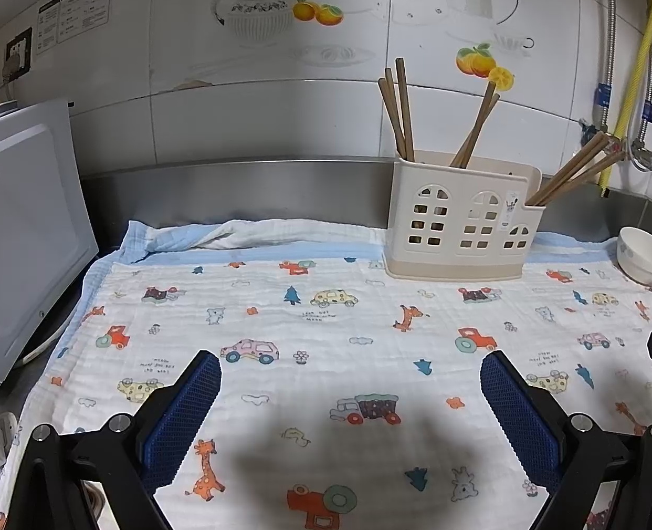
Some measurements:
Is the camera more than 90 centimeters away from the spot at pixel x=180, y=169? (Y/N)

N

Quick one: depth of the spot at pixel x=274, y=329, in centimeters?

30.6 centimeters

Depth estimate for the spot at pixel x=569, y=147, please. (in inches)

16.3 inches

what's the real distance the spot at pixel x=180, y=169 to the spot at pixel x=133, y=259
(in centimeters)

14.2 centimeters

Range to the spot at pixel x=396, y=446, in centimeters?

20.3 centimeters

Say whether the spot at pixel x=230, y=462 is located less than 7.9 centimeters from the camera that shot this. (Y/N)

N

